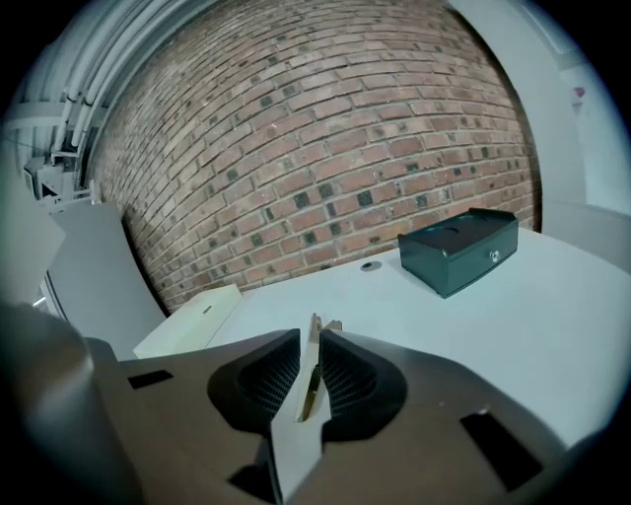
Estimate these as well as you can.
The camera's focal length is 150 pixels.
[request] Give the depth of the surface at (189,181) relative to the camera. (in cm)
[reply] 45.1 cm.
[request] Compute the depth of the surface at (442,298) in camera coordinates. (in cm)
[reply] 19.2 cm.
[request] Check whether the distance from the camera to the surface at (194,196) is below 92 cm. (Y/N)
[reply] Y.
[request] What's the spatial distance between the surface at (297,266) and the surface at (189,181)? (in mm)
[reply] 538 mm.
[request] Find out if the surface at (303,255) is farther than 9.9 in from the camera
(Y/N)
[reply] Y.
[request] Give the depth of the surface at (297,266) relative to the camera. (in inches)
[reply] 20.1 in.
